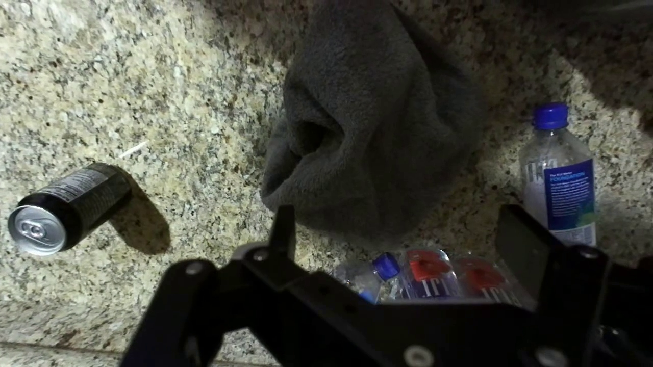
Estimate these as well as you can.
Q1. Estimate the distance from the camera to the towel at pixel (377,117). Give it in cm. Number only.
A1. 33

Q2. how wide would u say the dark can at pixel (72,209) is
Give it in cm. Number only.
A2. 6

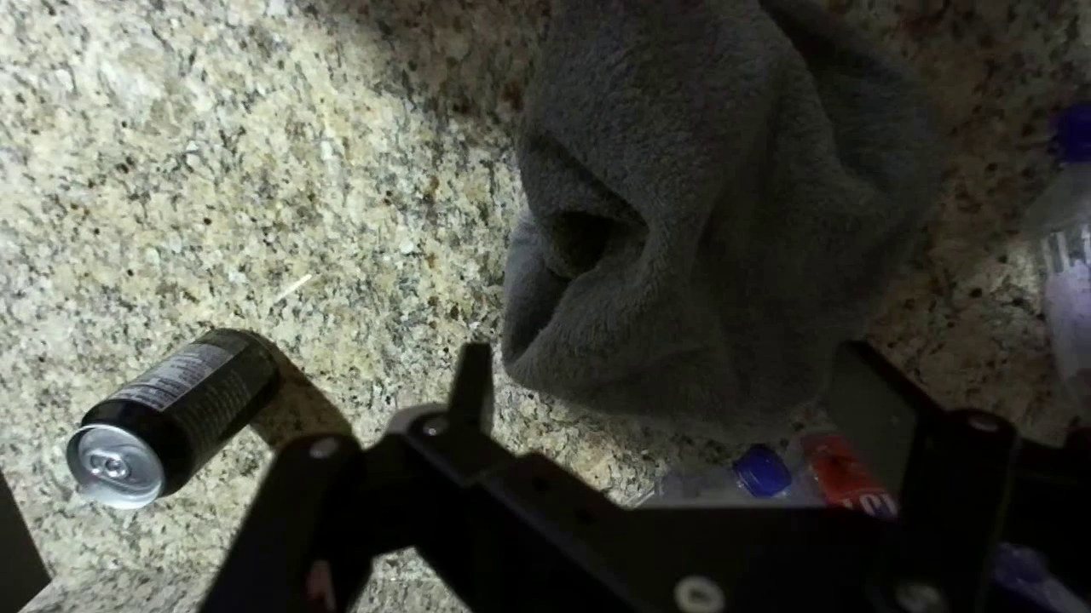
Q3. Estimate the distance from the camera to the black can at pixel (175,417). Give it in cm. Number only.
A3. 34

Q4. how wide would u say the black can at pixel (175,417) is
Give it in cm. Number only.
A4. 6

